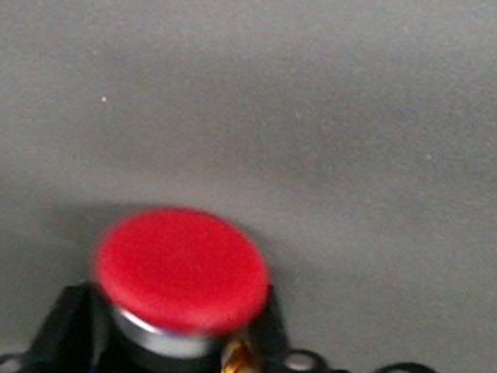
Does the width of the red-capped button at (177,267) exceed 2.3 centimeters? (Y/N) Y
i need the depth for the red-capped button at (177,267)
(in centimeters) Its depth is about 13.3 centimeters.
